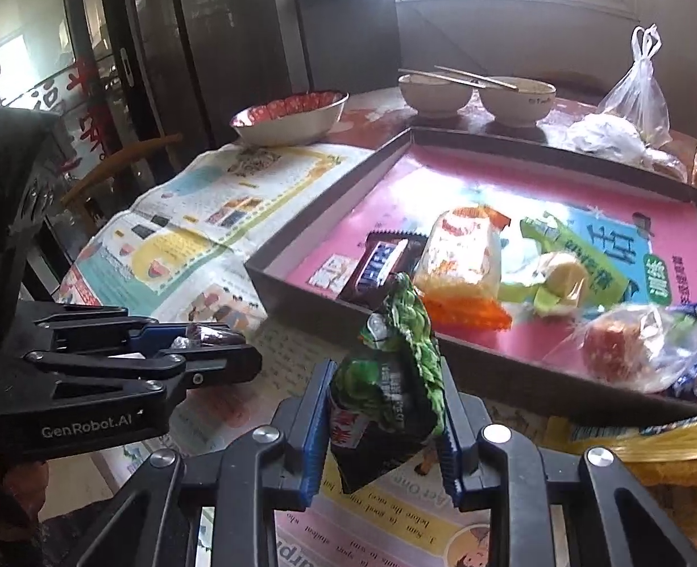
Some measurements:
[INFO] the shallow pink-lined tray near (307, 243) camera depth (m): 0.23
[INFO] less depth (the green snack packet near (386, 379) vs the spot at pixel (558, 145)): green snack packet near (386, 379)
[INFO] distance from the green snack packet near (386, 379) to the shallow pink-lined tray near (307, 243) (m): 0.16
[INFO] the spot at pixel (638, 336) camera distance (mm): 96
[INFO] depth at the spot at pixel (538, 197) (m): 0.24
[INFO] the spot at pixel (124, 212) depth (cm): 40
